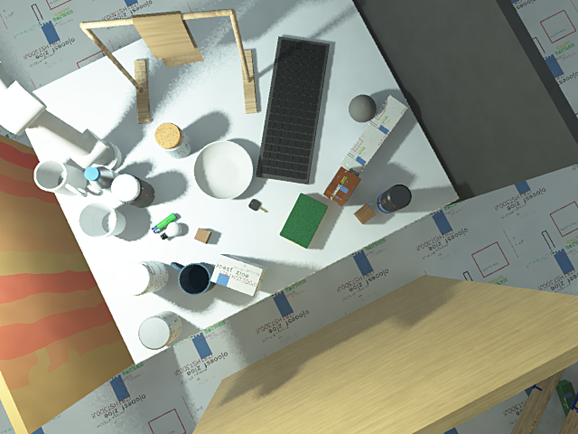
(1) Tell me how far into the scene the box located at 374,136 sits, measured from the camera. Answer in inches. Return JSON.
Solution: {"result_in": 45.6}
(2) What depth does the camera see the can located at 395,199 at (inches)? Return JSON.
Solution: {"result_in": 41.2}
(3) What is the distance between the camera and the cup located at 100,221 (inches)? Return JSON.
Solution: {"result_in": 46.0}
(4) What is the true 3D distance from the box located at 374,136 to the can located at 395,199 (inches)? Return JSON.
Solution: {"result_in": 7.6}
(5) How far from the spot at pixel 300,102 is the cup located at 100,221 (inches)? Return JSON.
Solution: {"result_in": 22.3}
